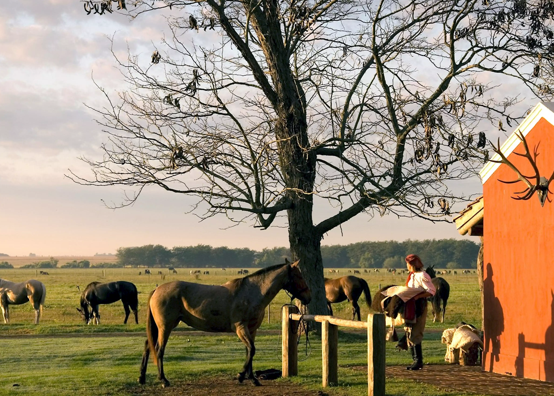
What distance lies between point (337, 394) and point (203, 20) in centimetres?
1144

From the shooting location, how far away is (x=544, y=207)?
38.1 feet

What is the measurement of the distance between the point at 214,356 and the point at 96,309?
11.8 meters

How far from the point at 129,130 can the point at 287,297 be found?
2870 centimetres

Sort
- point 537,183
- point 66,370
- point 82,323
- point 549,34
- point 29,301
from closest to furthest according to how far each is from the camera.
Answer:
point 537,183, point 66,370, point 549,34, point 82,323, point 29,301

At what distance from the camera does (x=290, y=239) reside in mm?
18887

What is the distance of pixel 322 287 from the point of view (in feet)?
63.2

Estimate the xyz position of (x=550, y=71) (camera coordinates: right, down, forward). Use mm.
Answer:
(7401, -3416, 19239)

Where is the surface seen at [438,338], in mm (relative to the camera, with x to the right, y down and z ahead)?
(4796, 4156, 20996)

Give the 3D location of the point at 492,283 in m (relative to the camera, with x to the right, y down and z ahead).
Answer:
(4.00, 1.59, 13.18)

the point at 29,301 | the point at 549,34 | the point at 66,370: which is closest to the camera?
the point at 66,370

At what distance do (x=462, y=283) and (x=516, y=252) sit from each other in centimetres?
6025

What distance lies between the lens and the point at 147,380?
41.3 ft

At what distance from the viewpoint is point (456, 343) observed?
14.0 m

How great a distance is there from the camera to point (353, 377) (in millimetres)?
12131

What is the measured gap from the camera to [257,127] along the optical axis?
18.3 m

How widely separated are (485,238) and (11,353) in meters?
11.9

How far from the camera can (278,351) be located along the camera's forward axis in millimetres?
17991

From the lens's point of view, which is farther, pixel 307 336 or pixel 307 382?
pixel 307 336

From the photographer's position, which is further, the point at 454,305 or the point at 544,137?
the point at 454,305

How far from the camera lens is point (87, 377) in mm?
13006

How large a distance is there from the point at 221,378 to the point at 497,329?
16.7ft

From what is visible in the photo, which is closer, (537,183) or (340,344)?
(537,183)
